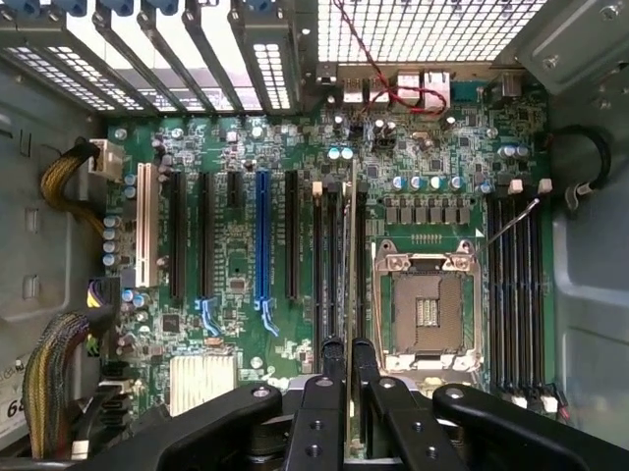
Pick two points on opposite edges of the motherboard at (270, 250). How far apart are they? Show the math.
Physical size ≈ 31.8 cm
Edges: (103, 260), (550, 235)
Apparent size = sqrt((550 - 103)^2 + (260 - 235)^2) = 448 px
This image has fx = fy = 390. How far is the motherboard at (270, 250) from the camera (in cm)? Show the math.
Distance = focal length * physical size / apparent size = 390 * 31.8 / 448 = 27.7 cm
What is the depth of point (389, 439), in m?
0.086
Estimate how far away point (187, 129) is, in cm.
28.3
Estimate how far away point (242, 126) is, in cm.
28.3
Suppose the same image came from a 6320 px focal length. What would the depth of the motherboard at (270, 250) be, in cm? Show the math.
Distance = focal length * physical size / apparent size = 6320 * 31.8 / 448 = 448.6 cm
